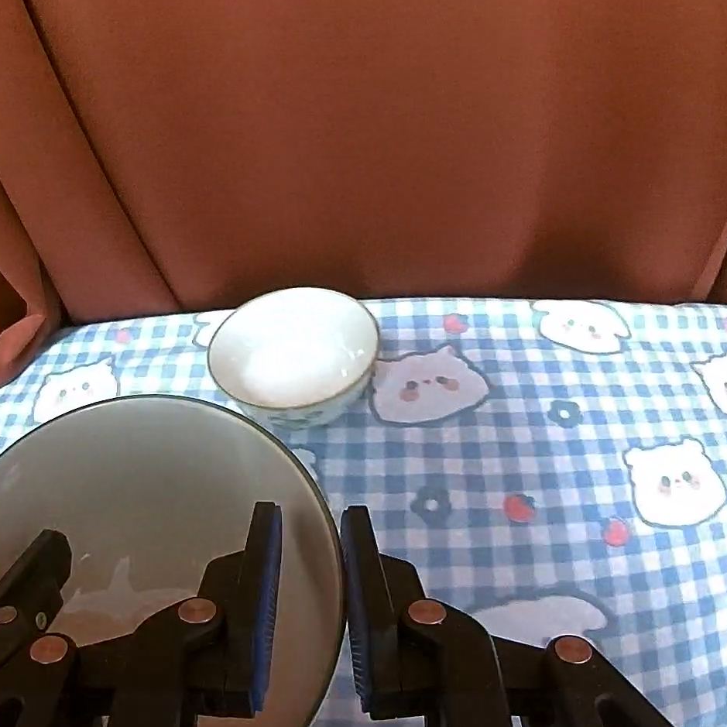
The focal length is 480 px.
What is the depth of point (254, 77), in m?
0.289
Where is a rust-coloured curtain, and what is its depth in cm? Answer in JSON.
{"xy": [389, 101], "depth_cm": 30.0}
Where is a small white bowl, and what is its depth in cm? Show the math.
Pixel: (291, 354)
Edge pixels: (207, 356), (377, 356)
Span in the image = 377 - 207 = 170 px
True span: about 12.3 cm
Distance from the camera = focal length * true span / span in the image = 480 * 12.3 / 170 = 34.7 cm
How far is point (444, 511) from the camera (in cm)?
31.5
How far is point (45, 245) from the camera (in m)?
0.390
